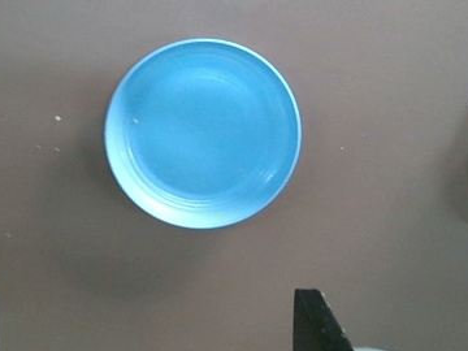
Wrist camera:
1. Which vertical way does the arm shift, in its camera's picture, to aim straight at the blue plate seen at [204, 120]?
a. up
b. down
a. up
2. Test item: indicate whether the blue plate seen at [204, 120] is located left or right of the gripper.
a. right
b. left
a. right
3. How far does the TCP still need to travel forward to reach the level of the blue plate seen at [204, 120]?
a. 757 millimeters
b. 366 millimeters
b. 366 millimeters
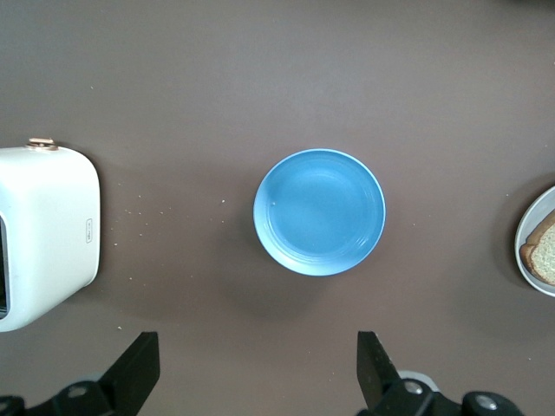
4. Which vertical way does the arm shift, in its camera's picture, to aim straight at the white toaster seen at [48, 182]?
a. up
b. down
a. up
5. Test item: indicate whether the blue plate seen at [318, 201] is located left or right of the gripper.
a. left
b. right
b. right
6. How far does the TCP still need to travel forward to reach the level of the blue plate?
a. 364 millimeters
b. 587 millimeters
c. 1527 millimeters
d. 947 millimeters
a. 364 millimeters
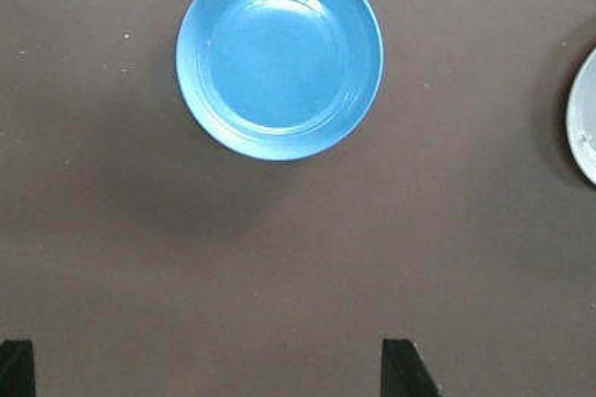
7. Which vertical way does the arm shift, in its camera's picture, to aim straight at the blue plate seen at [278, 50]?
a. down
b. up
b. up
8. Test item: indicate whether the blue plate is located left or right of the gripper.
a. right
b. left
a. right
9. How far does the TCP still need to travel forward to reach the level of the blue plate?
a. 427 millimeters
b. 202 millimeters
a. 427 millimeters
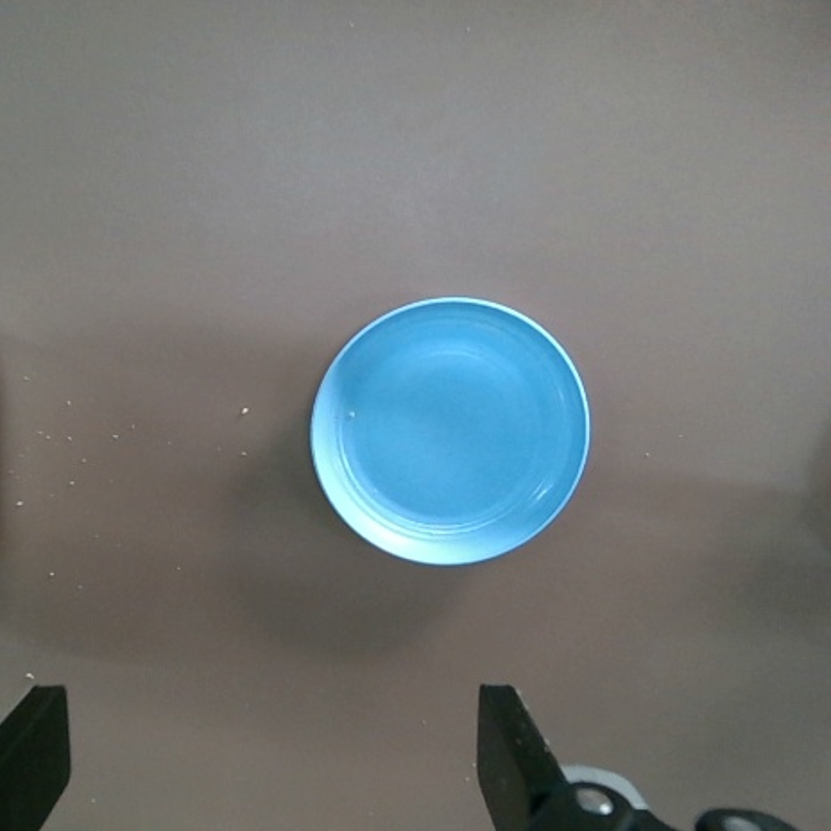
10. Which vertical way does the arm shift, in its camera's picture, to aim straight at the blue plate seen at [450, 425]?
a. down
b. up
b. up
11. Test item: indicate whether the blue plate is located left or right of the gripper.
a. left
b. right
b. right
12. How far does the TCP still need to travel forward to reach the level of the blue plate?
a. 181 millimeters
b. 356 millimeters
c. 92 millimeters
b. 356 millimeters
